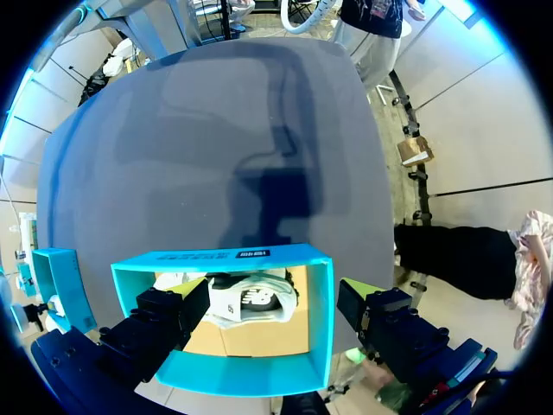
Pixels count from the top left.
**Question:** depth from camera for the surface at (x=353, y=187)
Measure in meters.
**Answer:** 0.390 m

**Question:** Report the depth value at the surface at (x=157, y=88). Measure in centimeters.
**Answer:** 36.7 cm

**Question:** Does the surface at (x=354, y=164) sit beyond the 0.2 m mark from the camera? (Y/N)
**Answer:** Y

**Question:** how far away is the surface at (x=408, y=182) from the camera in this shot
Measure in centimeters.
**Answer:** 123.6 cm

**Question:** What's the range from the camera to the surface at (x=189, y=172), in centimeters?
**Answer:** 36.9 cm

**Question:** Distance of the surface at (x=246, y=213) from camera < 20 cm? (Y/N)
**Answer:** N

